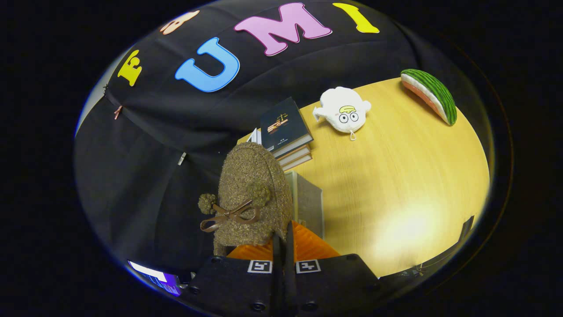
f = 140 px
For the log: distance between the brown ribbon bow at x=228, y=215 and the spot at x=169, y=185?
Approx. 99.4 cm
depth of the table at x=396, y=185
Approx. 29.1 cm
